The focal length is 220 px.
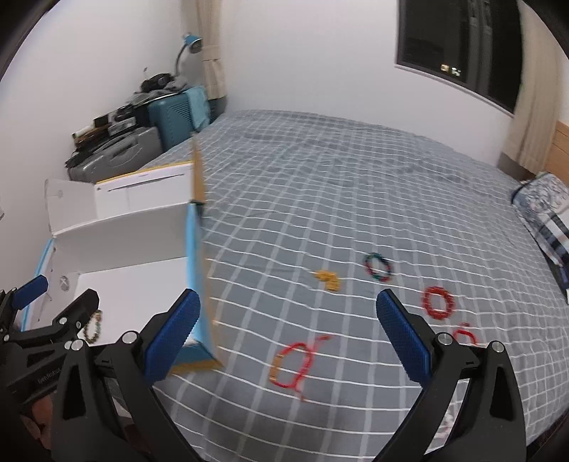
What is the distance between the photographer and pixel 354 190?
0.64 meters

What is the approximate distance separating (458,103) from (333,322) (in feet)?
4.10

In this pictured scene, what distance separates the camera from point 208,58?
0.87m

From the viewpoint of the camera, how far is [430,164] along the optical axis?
0.79 metres

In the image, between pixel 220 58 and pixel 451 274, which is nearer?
pixel 451 274

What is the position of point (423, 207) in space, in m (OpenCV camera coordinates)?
(0.414, -0.077, 0.597)

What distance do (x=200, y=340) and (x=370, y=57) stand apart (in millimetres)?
1260

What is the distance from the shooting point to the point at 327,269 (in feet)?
1.28

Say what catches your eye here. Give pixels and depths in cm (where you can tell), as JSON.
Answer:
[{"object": "grey bed", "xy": [319, 198], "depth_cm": 58.7}, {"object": "red bead bracelet", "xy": [438, 301]}, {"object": "red string bracelet", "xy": [292, 362]}, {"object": "green-and-red bracelet", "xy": [377, 266]}]

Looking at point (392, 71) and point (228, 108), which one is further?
point (228, 108)

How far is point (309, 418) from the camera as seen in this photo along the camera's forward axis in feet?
0.66

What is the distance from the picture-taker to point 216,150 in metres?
0.83

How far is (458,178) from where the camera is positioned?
0.74 meters

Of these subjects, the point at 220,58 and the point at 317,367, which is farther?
the point at 220,58

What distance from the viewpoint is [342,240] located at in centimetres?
45.2

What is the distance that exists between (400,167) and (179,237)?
0.81 meters

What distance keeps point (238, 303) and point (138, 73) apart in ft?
4.22

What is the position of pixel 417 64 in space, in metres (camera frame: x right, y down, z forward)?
(0.644, -0.852, 0.728)
